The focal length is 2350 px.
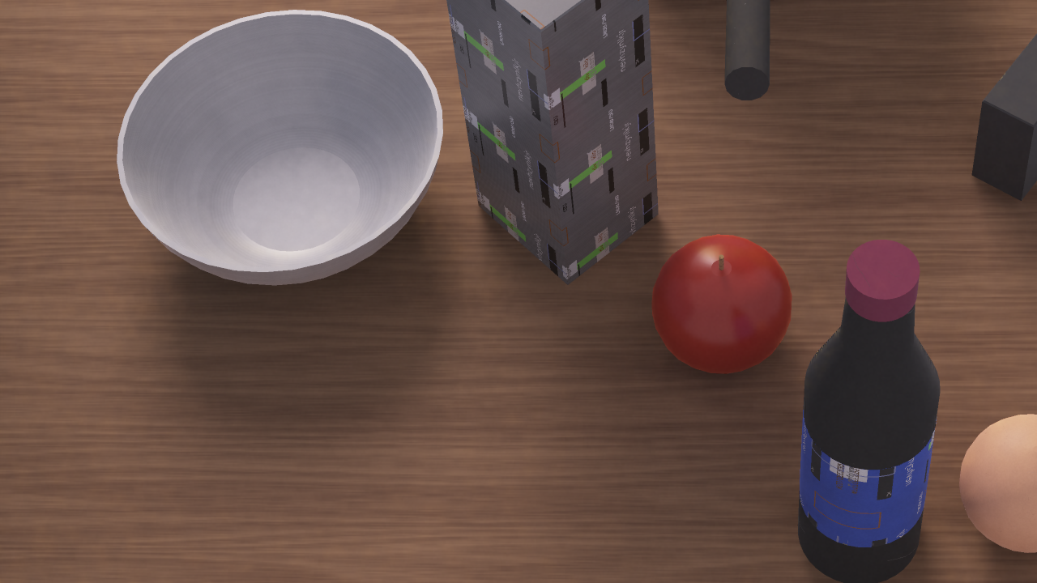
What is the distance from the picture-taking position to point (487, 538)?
1.175 meters

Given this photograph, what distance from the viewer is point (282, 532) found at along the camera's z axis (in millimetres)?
1186

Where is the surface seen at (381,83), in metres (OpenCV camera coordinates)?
(-0.076, -0.115, 1.300)

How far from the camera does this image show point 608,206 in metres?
1.231

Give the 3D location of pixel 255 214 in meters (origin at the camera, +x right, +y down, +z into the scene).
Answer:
(-0.145, -0.042, 1.293)

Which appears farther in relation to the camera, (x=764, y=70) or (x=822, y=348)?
(x=764, y=70)

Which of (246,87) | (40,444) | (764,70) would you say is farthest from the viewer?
(246,87)

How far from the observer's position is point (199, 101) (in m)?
1.305

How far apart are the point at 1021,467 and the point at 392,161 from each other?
393 mm

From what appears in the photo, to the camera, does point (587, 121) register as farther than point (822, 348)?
Yes

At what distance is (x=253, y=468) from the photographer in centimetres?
120.8

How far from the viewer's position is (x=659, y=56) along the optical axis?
133.8 centimetres

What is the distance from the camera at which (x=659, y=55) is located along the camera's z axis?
133.8cm

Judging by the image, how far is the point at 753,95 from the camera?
3.792 ft

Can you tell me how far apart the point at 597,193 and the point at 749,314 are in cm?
10.7

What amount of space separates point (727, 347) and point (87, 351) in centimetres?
34.5

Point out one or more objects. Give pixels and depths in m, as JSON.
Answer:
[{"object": "bottle", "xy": [868, 425], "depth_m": 1.025}]

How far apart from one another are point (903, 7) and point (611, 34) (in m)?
0.284
